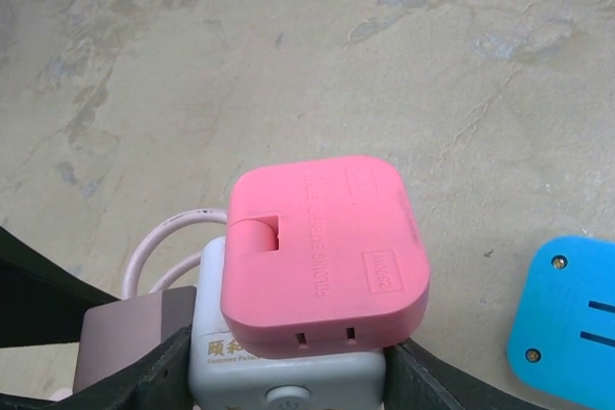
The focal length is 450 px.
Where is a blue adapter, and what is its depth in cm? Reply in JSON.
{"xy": [600, 333], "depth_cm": 17.2}
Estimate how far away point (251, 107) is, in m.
0.302
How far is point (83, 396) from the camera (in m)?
0.093
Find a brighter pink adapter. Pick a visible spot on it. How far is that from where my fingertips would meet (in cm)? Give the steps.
Where the fingertips would meet: at (289, 336), depth ≈ 14.8 cm
Brighter pink adapter: at (325, 271), depth ≈ 11.8 cm
Ahead = object depth - fingertip depth = 11.8 - 14.8 = -3.0 cm
Right of the fingertips ≈ 1.0 cm
Down from the fingertips ≈ -2.2 cm
Distance = √(ahead² + right² + down²) = √((-3.0)² + 1.0² + (-2.2)²) = 3.9 cm
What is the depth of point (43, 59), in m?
0.446
